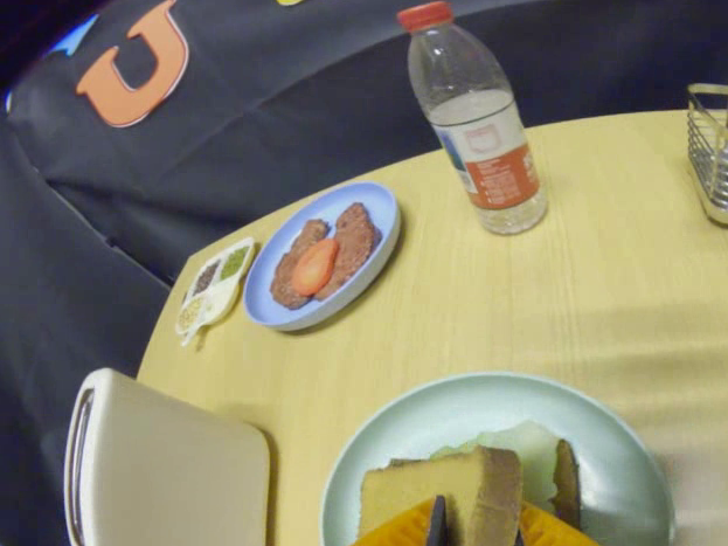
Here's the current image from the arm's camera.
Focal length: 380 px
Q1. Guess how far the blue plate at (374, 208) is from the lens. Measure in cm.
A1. Approx. 42 centimetres

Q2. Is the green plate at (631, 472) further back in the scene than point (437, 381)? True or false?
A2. False

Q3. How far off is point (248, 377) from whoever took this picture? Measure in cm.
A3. Approx. 38 centimetres

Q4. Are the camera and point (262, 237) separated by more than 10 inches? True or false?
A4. True

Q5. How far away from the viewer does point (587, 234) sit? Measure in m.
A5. Approx. 0.26 metres

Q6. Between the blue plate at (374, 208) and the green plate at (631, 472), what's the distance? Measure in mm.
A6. Approx. 377 millimetres

